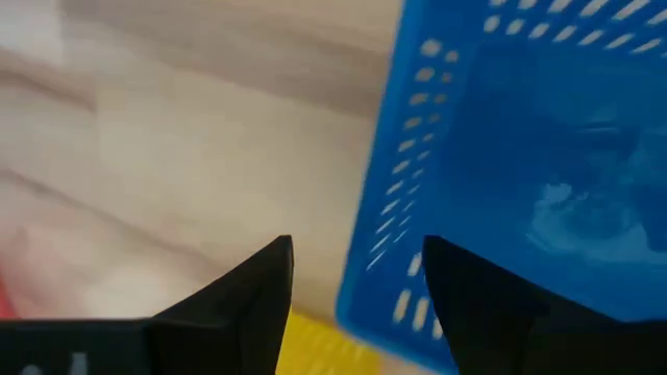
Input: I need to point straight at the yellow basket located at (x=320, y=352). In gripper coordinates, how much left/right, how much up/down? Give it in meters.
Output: Left 0.016 meters, then down 0.104 meters
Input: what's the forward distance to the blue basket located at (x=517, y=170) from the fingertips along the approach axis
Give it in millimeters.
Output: 31 millimeters
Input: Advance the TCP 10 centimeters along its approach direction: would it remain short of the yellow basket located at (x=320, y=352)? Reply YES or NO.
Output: NO
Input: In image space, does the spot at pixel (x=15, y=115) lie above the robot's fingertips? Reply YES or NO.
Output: YES
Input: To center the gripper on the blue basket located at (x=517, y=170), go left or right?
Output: Right
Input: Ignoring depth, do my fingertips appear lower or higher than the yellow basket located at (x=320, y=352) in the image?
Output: Higher
